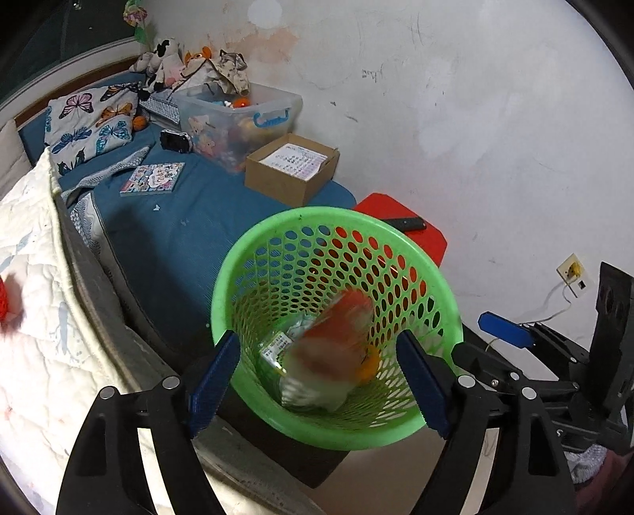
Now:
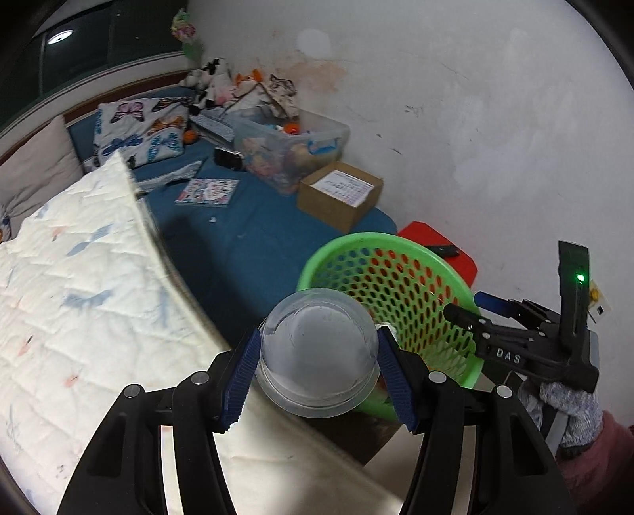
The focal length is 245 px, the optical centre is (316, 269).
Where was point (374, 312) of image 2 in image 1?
[329, 299]
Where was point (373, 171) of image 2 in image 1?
[328, 141]
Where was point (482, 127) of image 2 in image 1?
[449, 91]
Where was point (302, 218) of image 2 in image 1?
[251, 197]
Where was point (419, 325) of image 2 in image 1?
[381, 312]
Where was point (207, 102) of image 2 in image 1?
[156, 85]
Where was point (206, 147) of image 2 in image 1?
[154, 132]
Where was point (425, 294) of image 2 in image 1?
[386, 277]
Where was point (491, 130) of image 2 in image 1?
[460, 93]
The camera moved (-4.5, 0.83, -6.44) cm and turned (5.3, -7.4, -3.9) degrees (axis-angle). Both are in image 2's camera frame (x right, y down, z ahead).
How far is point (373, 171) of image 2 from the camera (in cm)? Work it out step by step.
Same point in image 1: (328, 141)
Lens distortion: too large to triangulate
Estimated depth: about 86.2 cm
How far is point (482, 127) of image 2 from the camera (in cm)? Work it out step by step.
Same point in image 1: (449, 91)
Lens distortion: too large to triangulate
Estimated depth: about 50.4 cm
